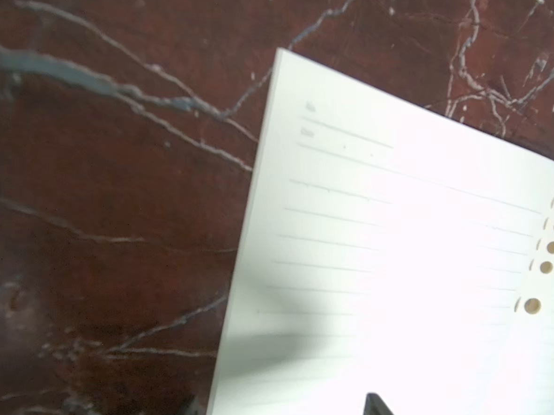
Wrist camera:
**Question:** Sliding the camera sideways to centre the page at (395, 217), which way should it move, right or left?
**Answer:** right

**Question:** Tapping the notebook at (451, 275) on its right edge sends it which way, toward the centre or away from the centre of the image?
**Answer:** toward the centre

**Question:** If the camera image were mistakenly flipped horizontally, would the notebook appear to the left or right of the gripper?
**Answer:** left

**Question:** Is the page closer to the right or left edge of the photo?
**Answer:** right

